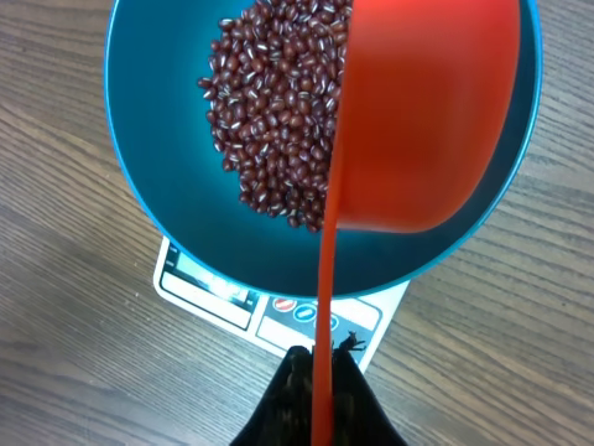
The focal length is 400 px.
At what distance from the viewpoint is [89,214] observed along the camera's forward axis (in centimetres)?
30.0

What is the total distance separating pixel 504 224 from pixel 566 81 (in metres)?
0.087

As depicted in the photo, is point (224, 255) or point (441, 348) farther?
point (441, 348)

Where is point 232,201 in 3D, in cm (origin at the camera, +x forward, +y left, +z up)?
(20.6, 3.2, 1.1)

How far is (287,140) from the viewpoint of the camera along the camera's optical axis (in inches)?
7.82

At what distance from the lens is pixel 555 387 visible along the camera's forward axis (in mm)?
235

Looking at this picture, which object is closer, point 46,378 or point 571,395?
point 571,395

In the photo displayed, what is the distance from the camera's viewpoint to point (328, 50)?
0.615ft

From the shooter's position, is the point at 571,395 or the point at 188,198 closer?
the point at 188,198

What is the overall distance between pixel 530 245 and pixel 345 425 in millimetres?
215

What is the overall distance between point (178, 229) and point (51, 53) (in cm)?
20.7

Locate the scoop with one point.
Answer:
[431, 113]

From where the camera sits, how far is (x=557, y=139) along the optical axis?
0.218 meters

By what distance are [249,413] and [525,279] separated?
0.208m

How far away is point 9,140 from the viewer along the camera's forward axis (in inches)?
12.16

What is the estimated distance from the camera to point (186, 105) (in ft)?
0.669

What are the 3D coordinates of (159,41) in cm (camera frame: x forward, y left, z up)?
(18.2, 6.1, 8.1)

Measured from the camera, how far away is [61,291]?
1.034ft

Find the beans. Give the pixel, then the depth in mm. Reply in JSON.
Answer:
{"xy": [276, 113], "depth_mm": 199}
